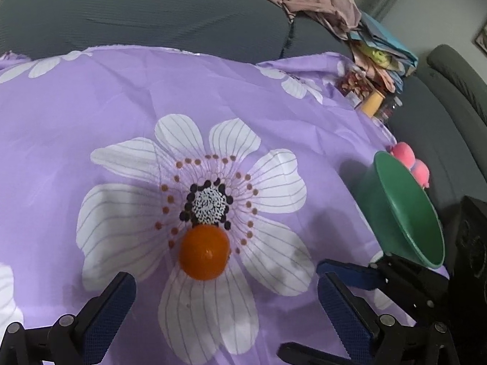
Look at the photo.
true width of the small orange	0.036 m
viewer distance to the small orange	0.150 m
the green bowl seen at (384,190) / the small orange seen at (204,249) distance	0.221 m
